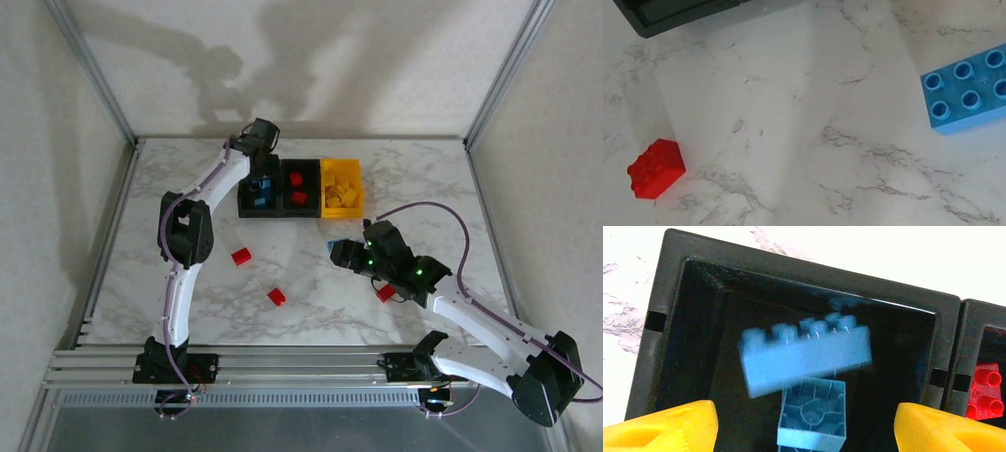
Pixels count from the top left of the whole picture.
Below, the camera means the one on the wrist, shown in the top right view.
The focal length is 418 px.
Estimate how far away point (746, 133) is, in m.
0.321
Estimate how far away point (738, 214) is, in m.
0.314
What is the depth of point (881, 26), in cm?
26.8
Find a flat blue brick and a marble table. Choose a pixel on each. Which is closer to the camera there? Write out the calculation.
Flat blue brick: at (992, 84), depth ≈ 20.6 cm
Marble table: at (840, 203), depth ≈ 26.6 cm
Depths: 20.6 < 26.6
Answer: flat blue brick
